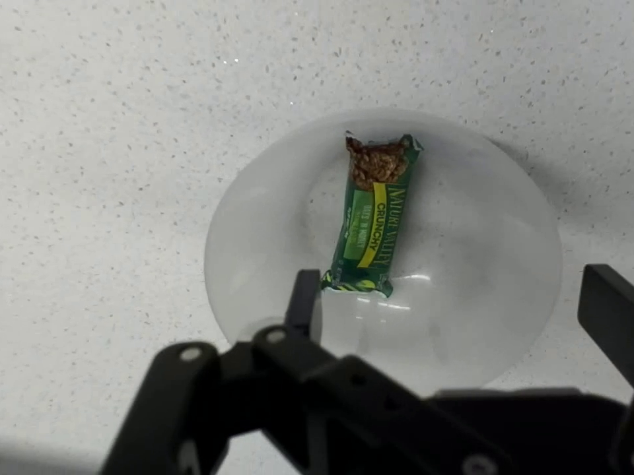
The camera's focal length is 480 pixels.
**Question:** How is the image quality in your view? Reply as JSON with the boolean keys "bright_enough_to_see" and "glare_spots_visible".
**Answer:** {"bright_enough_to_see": true, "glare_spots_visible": true}

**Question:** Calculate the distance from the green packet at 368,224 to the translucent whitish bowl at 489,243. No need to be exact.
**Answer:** 0.10 metres

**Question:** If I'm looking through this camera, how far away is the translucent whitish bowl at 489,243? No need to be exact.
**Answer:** 0.33 metres

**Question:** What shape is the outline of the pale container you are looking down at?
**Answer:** Round, slightly oval

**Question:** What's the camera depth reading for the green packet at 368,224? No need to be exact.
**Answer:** 0.29 metres

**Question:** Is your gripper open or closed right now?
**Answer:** Open

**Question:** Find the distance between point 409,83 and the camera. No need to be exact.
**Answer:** 0.30 metres

